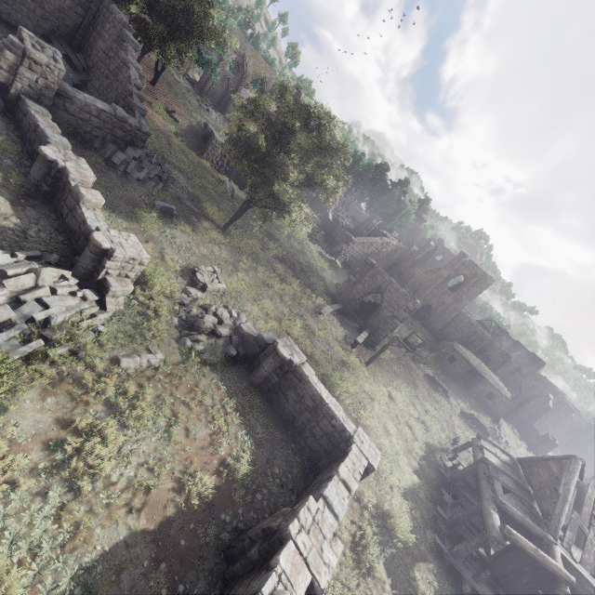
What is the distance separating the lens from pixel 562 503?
1445 cm

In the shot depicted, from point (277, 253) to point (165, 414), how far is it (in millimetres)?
17472

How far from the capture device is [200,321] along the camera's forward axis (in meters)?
11.9

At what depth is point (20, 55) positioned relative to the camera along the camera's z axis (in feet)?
38.8

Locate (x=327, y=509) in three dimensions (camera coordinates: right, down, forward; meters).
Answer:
(0.77, 5.43, 7.60)

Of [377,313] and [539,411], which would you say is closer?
[377,313]

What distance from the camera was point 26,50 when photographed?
11711mm

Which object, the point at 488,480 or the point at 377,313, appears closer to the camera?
the point at 488,480

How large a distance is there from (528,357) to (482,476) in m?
70.2

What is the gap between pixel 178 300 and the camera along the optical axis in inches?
487

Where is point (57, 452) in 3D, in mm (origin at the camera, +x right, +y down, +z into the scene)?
(-5257, 3386, 6508)

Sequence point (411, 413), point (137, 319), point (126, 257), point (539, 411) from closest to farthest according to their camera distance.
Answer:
point (126, 257), point (137, 319), point (411, 413), point (539, 411)

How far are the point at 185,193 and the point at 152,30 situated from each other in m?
11.0

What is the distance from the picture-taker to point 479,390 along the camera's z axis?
34031 mm

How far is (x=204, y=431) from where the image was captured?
30.7ft

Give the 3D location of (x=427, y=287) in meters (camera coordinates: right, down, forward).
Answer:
(18.73, -1.41, 42.97)

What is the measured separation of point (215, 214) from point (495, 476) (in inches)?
913

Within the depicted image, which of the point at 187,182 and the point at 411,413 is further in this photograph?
the point at 411,413

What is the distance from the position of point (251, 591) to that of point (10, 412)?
612cm

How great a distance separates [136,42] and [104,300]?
1749 cm

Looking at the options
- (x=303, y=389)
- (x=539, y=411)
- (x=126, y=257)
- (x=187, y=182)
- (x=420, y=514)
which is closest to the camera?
(x=126, y=257)

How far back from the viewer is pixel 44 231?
10148 mm

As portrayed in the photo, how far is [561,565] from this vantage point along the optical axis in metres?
12.0
